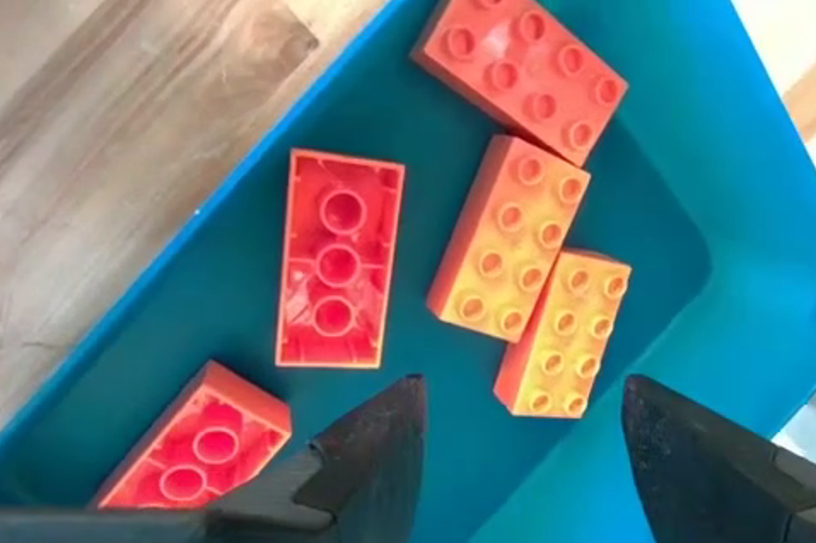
Q1. To approach the blue tray at (709, 209), should a gripper at the image's centre head right or left in the picture? Return JSON.
A1. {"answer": "right"}

Q2. Is the pixel column number of the blue tray at (709, 209) lower than that of the image's centre column? Return JSON.
A2. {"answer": "no"}

